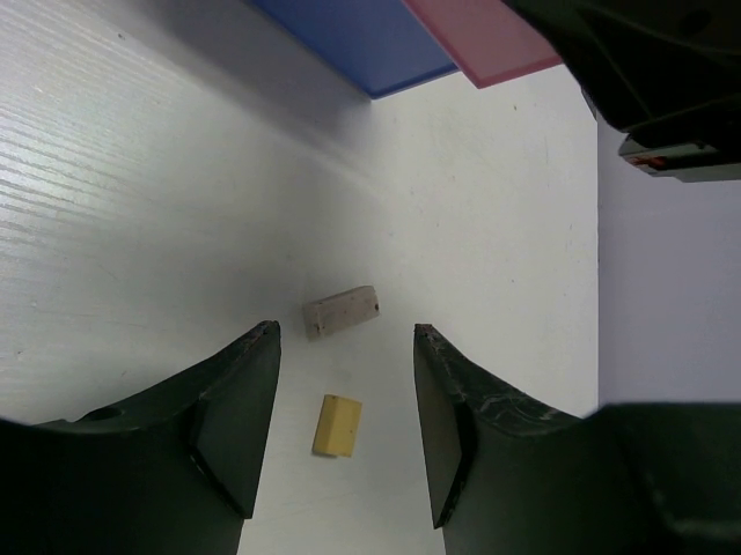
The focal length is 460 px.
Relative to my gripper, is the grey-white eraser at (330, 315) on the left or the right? left
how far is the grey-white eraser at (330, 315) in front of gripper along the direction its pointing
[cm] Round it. 7 cm
